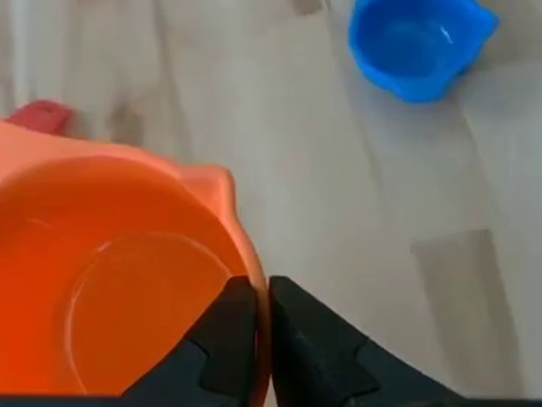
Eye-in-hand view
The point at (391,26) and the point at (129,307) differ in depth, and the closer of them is the point at (129,307).
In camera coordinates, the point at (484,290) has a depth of twenty centimetres.
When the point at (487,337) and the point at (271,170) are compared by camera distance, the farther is the point at (271,170).
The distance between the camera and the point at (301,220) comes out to twenty-two centimetres.
